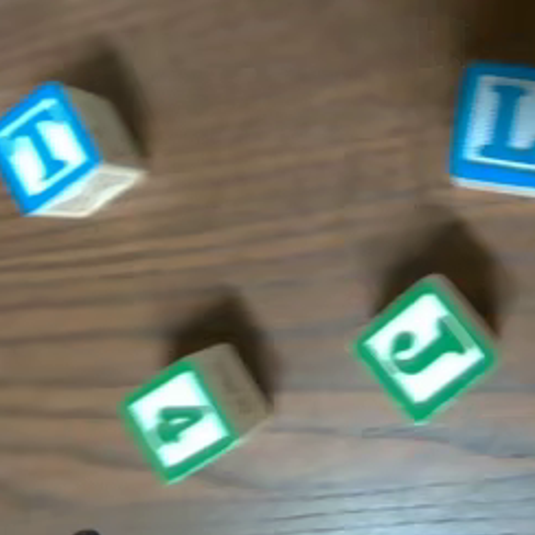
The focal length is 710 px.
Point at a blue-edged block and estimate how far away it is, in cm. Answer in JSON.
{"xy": [60, 145], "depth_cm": 21.3}
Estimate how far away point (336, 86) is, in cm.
22.2
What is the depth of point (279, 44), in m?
0.225
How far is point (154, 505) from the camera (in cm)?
25.2
